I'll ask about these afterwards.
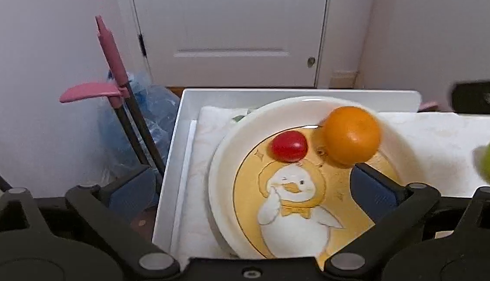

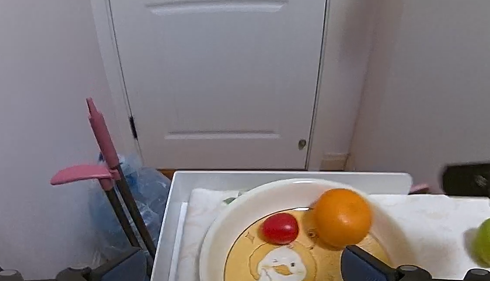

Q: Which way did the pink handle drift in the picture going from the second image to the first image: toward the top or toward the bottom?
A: Toward the top
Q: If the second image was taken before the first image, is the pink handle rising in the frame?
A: Yes
